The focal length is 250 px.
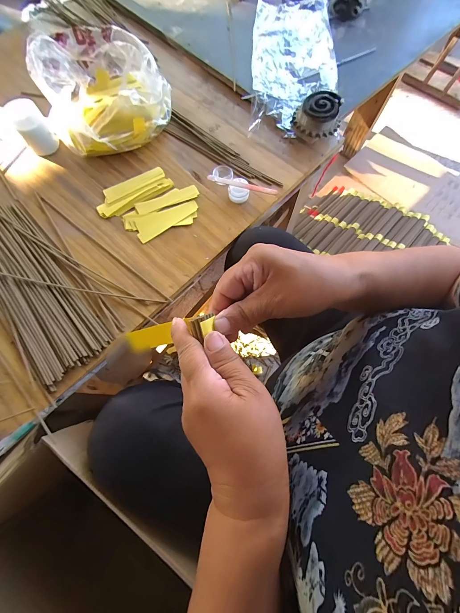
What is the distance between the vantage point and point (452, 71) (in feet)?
3.787

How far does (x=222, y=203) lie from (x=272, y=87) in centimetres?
25.6

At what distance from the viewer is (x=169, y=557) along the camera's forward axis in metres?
0.312

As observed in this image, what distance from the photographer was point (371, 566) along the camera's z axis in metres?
0.118

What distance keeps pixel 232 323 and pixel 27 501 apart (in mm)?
597

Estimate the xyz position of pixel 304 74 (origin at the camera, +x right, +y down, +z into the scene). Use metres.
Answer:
(0.150, -0.467, 0.507)

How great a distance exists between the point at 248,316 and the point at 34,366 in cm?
34.7

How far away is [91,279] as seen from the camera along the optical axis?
40.3 cm

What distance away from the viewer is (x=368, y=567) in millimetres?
119

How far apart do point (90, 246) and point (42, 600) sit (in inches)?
24.37

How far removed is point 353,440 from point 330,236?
0.767 metres

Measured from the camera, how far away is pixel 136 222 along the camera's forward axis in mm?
435

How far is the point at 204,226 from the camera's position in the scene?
0.441m

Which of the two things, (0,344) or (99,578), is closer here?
(0,344)

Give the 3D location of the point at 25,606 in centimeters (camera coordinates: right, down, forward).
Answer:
(-33.5, 49.3, 41.4)

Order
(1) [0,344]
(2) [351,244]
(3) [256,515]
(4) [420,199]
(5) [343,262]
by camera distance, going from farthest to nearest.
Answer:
(4) [420,199], (2) [351,244], (1) [0,344], (5) [343,262], (3) [256,515]

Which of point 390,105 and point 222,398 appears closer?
point 222,398

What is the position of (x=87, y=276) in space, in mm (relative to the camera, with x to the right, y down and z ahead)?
(-229, -47, 404)

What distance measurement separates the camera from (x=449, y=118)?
42.42 inches

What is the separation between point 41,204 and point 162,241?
0.746 feet

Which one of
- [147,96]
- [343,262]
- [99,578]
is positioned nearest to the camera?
[343,262]

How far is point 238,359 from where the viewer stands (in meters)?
0.184

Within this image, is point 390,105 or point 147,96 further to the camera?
point 390,105
